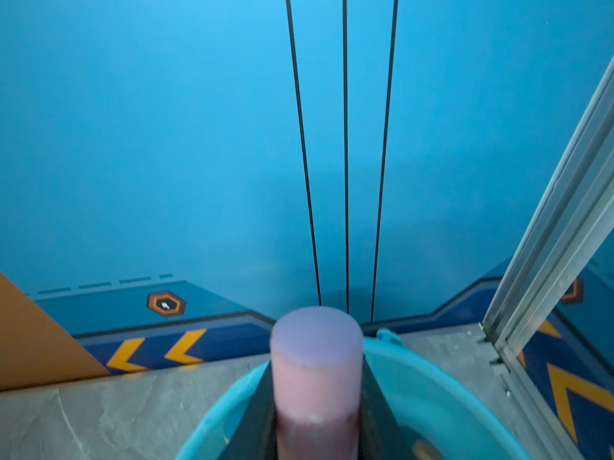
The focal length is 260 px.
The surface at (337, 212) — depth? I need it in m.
Close to 0.266 metres.
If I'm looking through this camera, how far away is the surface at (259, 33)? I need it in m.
That's 0.176 metres.
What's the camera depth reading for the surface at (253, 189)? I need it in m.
Roughly 0.244 metres from the viewpoint.
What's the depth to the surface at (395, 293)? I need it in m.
I'd estimate 0.347 metres.
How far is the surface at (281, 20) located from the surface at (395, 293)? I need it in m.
I get 0.307 metres.
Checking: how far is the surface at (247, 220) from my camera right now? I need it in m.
It's about 0.265 metres away.
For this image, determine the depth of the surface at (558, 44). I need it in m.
Looks like 0.187 metres.
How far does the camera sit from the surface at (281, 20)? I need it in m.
Around 0.173 metres.
